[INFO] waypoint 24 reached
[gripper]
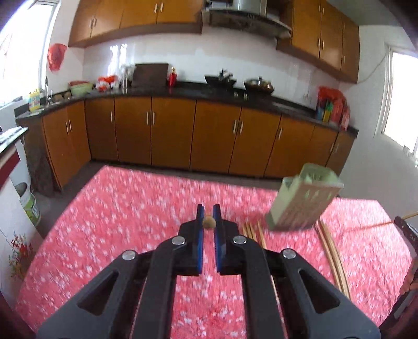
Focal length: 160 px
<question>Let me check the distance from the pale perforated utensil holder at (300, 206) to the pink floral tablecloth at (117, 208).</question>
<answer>393 mm</answer>
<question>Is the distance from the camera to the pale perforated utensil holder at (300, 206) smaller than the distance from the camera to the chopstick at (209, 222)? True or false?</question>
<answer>False</answer>
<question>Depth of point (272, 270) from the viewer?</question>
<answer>64 mm</answer>
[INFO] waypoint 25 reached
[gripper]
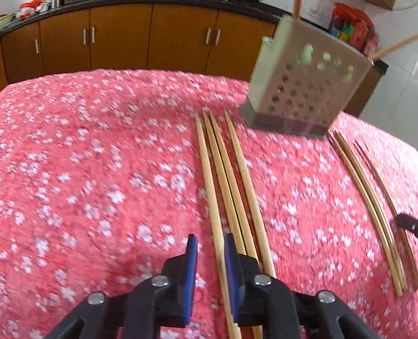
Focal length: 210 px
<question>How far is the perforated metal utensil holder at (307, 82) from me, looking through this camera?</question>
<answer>214 mm</answer>
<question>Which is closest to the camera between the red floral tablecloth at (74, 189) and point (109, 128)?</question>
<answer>The red floral tablecloth at (74, 189)</answer>
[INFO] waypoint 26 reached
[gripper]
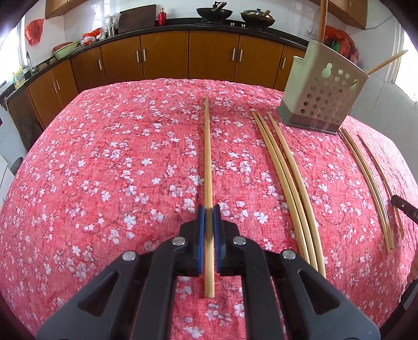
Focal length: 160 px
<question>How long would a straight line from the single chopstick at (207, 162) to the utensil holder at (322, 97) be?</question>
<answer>209 mm</answer>
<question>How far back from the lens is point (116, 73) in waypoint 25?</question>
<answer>314 mm</answer>
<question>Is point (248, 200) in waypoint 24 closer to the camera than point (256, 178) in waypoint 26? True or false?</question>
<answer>False</answer>
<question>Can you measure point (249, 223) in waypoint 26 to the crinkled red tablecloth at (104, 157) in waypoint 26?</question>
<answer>175 mm</answer>
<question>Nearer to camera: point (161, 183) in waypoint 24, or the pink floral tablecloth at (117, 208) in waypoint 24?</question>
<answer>The pink floral tablecloth at (117, 208) in waypoint 24</answer>
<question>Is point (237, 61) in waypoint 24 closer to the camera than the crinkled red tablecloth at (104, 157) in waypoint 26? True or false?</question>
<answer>False</answer>
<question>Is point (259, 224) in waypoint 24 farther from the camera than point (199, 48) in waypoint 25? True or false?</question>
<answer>False</answer>
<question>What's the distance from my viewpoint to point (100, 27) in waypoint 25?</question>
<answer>949 mm</answer>
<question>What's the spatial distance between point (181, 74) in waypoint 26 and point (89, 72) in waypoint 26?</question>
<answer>925 mm</answer>
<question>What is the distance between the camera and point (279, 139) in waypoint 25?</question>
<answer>260 mm</answer>
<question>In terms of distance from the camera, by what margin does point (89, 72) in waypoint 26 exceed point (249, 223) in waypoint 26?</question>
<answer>853 mm</answer>
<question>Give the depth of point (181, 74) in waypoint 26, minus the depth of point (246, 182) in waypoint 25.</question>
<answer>986 mm</answer>
